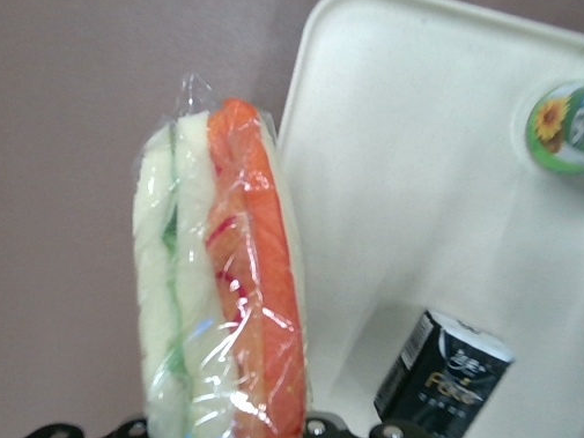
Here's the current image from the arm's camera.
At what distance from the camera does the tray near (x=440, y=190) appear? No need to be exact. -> 270 millimeters.
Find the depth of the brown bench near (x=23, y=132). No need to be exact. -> 262 millimeters.
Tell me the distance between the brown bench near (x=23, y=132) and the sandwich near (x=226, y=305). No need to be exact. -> 217 millimeters.
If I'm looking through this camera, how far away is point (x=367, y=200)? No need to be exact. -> 271 millimeters.
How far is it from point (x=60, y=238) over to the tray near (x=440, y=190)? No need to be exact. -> 237 millimeters.
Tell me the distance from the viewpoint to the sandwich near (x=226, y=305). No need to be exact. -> 118 millimeters.
